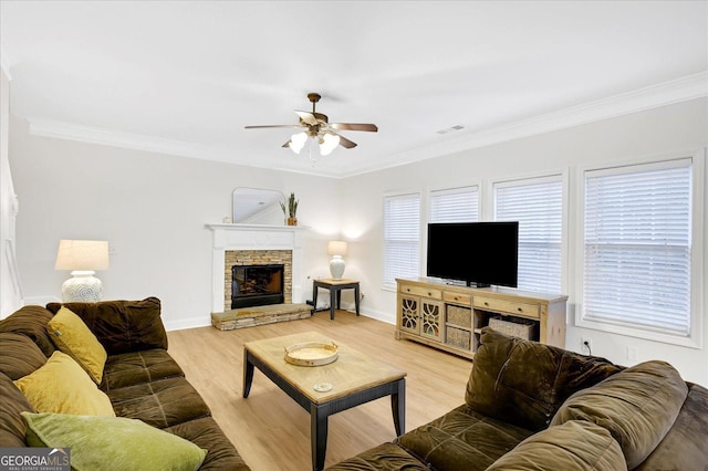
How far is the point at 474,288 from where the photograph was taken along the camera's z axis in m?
3.98

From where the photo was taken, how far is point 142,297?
15.5 ft

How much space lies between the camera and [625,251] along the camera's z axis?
10.6ft

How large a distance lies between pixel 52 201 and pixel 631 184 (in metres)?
6.30

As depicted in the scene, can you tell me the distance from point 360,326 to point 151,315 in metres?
3.13

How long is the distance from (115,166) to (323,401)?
4381mm

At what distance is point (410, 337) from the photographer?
4.54m

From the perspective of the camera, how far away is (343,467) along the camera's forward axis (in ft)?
4.55

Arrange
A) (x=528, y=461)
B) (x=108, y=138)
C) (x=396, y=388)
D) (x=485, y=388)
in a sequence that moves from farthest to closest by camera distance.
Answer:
(x=108, y=138) → (x=396, y=388) → (x=485, y=388) → (x=528, y=461)

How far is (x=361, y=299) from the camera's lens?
625 cm

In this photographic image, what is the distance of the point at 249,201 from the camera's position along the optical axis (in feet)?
18.6

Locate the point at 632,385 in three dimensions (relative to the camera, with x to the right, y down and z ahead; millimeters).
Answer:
(1006, 542, 1252)

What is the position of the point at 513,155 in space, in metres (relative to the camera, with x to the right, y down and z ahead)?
(1.87, -0.94, 4.05)

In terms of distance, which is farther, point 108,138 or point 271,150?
point 271,150

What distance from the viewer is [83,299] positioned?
3.52m

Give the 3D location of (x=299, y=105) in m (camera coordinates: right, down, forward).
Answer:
(-0.55, -1.31, 3.49)

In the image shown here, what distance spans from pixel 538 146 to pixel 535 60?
4.79 feet

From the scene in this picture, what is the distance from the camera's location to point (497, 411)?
1765 millimetres

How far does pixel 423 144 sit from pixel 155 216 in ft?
12.7

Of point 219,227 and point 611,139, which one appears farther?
point 219,227

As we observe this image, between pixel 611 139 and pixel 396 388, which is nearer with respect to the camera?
pixel 396 388

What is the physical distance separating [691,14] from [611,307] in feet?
7.89

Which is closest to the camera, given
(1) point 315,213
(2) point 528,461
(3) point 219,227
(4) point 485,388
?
(2) point 528,461
